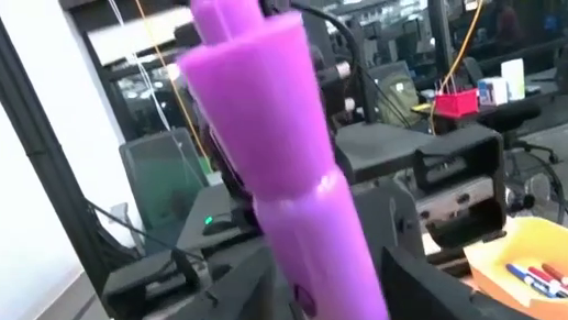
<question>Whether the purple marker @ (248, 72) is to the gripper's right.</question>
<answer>no</answer>
